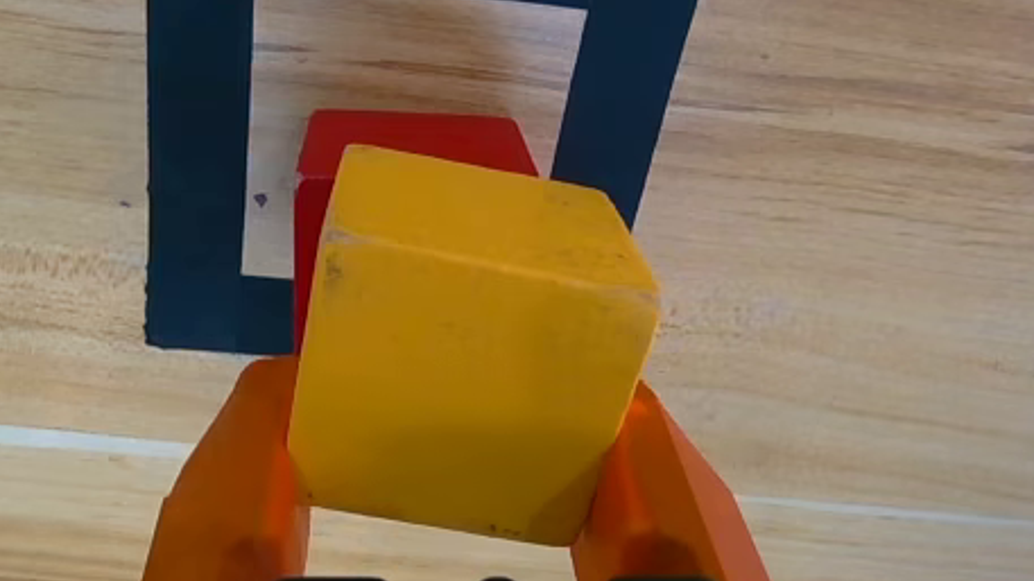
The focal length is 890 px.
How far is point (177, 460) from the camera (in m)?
0.217
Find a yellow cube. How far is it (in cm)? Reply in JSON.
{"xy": [485, 310], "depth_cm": 10.8}
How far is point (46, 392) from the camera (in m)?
0.207
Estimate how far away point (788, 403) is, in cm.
21.2
